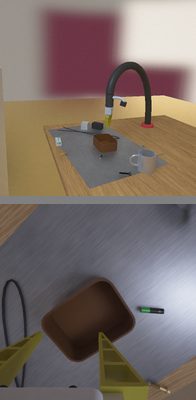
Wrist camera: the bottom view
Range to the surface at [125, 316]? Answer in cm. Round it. 25
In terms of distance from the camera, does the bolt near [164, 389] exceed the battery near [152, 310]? yes
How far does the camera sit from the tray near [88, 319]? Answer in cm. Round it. 25
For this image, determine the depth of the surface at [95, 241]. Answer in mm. 216
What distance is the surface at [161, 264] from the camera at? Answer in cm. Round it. 23
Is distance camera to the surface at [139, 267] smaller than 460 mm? yes
